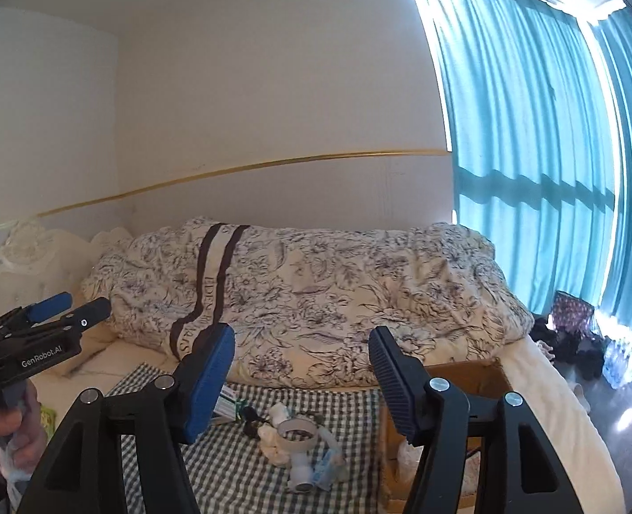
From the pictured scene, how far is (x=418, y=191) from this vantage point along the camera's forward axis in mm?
1274

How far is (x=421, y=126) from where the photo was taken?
1183 millimetres

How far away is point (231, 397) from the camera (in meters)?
0.55

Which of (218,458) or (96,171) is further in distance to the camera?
(96,171)

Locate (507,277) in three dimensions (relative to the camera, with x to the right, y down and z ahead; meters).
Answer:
(1.176, 0.123, 1.381)

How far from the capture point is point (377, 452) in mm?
423

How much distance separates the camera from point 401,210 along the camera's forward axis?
1311 mm

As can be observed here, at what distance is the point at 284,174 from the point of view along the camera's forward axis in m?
1.34

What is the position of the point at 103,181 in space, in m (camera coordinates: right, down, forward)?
(-1.420, -0.514, 1.387)

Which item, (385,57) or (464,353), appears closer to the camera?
(464,353)

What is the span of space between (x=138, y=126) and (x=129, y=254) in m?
1.02

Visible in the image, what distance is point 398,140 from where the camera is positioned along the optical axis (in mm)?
1222

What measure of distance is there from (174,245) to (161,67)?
1290 millimetres

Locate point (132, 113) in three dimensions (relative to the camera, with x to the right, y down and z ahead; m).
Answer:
(-1.240, -0.993, 1.374)

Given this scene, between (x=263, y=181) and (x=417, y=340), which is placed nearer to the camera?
(x=417, y=340)

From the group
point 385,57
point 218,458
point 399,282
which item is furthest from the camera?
point 385,57

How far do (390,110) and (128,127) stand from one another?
5.484ft

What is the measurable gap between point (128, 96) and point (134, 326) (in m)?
1.64

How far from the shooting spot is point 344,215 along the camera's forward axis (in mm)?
1359

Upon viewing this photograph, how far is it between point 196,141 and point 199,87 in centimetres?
34.2

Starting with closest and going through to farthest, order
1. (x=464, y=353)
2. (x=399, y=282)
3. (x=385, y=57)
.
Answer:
(x=464, y=353) < (x=399, y=282) < (x=385, y=57)

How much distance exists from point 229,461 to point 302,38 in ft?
5.68

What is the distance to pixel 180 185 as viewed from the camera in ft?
4.74
